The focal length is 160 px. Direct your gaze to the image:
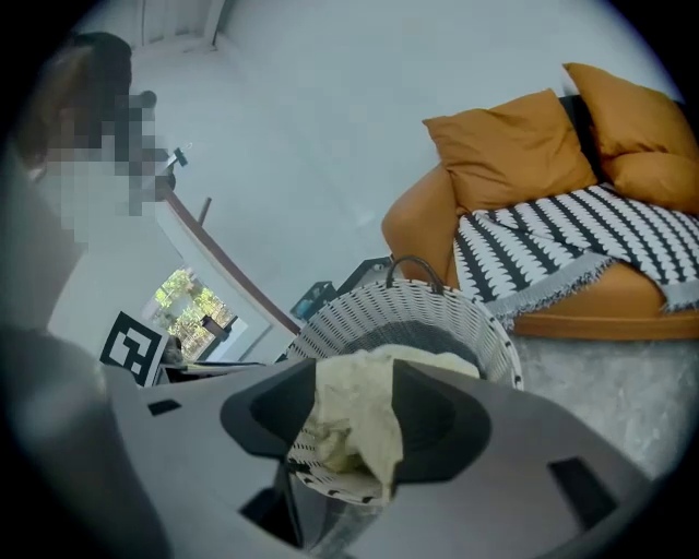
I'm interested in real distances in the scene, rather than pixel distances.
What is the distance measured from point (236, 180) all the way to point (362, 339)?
107.5 centimetres

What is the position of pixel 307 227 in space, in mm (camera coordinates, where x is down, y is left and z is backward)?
(-345, 300, -1053)

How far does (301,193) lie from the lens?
3.336 feet

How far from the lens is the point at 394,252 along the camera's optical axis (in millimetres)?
361

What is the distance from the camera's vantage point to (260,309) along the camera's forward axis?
0.873 m

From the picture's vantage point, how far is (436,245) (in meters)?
0.335

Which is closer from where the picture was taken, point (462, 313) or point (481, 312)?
point (481, 312)

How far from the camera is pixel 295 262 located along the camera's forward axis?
1.009 metres

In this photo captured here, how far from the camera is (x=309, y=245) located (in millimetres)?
1066

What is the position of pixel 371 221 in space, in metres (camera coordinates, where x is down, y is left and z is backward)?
(-0.406, -0.135, -1.108)

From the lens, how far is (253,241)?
0.851m

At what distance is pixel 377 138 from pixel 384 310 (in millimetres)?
876

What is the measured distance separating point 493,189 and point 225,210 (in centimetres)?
116.7

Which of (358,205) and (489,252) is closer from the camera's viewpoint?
(489,252)

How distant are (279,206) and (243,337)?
2.647ft

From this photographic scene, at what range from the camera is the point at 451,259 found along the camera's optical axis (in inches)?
14.18

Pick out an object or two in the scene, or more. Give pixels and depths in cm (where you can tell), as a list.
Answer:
- garment (351,420)
- black-and-white striped blanket (567,252)
- basket (427,310): 32.7 cm

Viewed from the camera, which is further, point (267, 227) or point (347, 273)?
point (347, 273)
